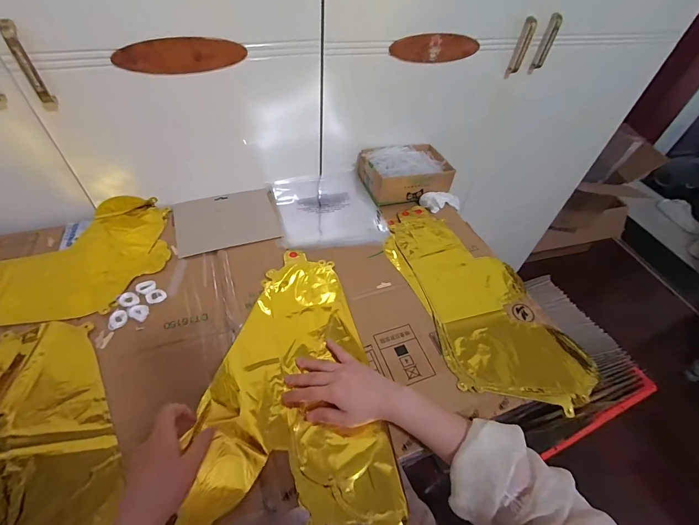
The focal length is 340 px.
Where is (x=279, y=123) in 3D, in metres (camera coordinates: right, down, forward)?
(-0.146, -0.287, 0.698)

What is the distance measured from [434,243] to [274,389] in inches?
16.38

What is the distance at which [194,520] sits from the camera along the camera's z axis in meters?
0.35

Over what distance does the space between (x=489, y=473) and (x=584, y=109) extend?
1173mm

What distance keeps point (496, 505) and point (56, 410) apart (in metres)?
0.54

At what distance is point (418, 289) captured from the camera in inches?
24.08

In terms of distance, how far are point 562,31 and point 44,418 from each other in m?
1.45

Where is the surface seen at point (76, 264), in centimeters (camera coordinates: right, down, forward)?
(-48.0, 0.3, 59.4)

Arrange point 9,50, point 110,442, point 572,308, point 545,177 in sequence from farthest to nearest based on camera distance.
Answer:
point 545,177
point 572,308
point 9,50
point 110,442

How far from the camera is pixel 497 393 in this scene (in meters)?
0.50

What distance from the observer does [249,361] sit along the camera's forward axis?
0.49m

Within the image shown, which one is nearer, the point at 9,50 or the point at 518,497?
the point at 518,497

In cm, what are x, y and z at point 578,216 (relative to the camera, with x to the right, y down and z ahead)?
(116.4, -23.2, 171.7)

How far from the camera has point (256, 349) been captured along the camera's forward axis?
1.665ft

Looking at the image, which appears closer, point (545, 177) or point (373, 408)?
point (373, 408)

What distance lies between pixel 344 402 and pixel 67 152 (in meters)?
0.63

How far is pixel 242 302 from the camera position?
561mm

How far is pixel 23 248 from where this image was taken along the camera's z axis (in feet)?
1.99

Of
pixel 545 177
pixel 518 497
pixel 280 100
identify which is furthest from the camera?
pixel 545 177

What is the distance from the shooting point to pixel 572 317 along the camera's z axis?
941 mm

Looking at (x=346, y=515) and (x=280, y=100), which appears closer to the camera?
(x=346, y=515)

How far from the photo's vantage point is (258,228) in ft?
2.22

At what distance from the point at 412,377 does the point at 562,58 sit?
3.623 feet
